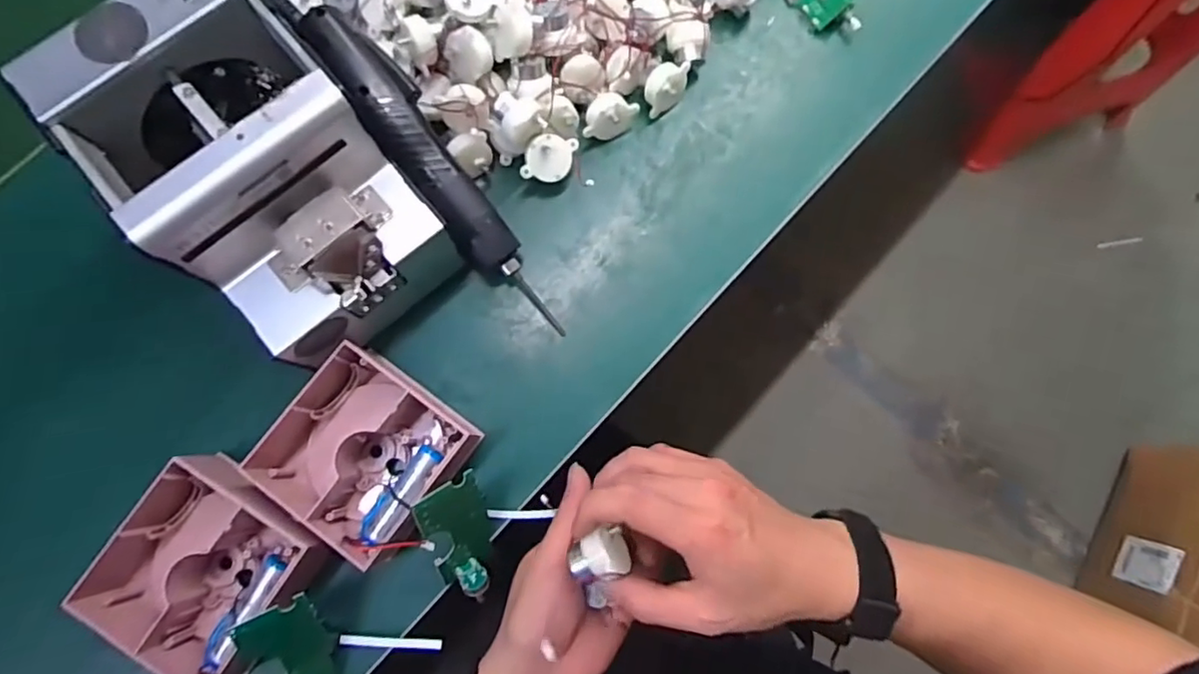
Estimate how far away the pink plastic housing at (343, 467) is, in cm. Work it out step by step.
Edge pixels: (422, 385), (303, 526)
Real size ≈ 12.1 cm
Size in pixels = √((422 − 303)² + (526 − 385)²) = 185 px
Focal length ≈ 600 px
Distance from the camera = focal length × real size / size in pixels = 600 × 12.1 / 185 = 39.2 cm
